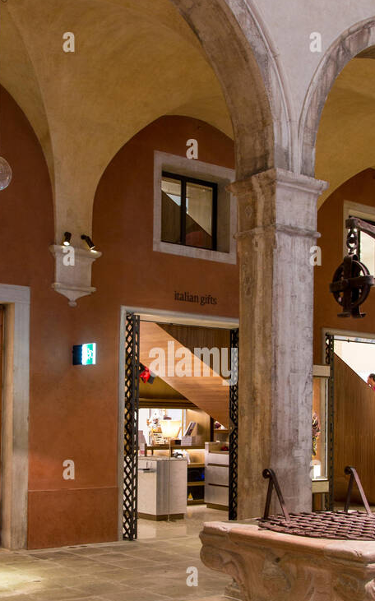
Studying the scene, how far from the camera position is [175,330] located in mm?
11264

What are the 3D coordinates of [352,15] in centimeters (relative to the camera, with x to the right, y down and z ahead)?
(133, -228, 683)

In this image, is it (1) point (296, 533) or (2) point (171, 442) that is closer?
(1) point (296, 533)

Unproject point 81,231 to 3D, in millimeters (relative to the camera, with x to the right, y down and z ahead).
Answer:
(-1185, -759, 9202)

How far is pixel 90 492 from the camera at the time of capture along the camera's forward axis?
9.04 m

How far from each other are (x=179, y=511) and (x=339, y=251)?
182 inches

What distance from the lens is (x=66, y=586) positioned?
6.47m

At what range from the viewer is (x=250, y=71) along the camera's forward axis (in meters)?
6.11

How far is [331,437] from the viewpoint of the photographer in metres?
12.1

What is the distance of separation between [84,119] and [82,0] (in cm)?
144

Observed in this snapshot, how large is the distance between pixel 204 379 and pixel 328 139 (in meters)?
3.87

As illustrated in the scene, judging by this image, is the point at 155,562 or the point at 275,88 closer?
the point at 275,88

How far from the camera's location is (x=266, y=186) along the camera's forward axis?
6039mm

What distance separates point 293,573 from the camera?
313 centimetres

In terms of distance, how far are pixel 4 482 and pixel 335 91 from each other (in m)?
5.95

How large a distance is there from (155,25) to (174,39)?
0.31 meters

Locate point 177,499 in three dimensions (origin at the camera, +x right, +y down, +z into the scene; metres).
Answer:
(-0.15, 2.85, 11.27)

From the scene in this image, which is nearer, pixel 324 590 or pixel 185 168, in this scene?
pixel 324 590

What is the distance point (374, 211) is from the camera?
1297 centimetres

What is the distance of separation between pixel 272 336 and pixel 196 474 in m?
7.99

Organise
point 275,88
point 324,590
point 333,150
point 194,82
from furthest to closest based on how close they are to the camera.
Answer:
1. point 333,150
2. point 194,82
3. point 275,88
4. point 324,590

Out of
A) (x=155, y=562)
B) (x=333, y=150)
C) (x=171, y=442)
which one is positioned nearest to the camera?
(x=155, y=562)

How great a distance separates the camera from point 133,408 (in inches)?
381
